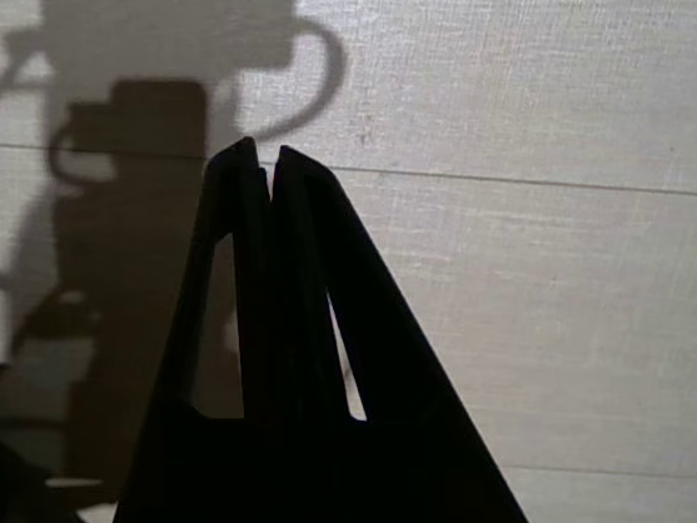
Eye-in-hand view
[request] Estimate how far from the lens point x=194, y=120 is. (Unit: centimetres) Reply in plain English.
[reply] Roughly 42.2 cm.
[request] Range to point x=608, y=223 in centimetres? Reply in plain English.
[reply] Its depth is about 48.6 cm.
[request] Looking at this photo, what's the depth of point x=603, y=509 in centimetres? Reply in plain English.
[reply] I'd say 58.4 cm.
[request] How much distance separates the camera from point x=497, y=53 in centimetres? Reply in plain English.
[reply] Depth: 43.1 cm.
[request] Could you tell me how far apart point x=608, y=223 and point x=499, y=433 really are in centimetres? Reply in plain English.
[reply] About 15.1 cm apart.
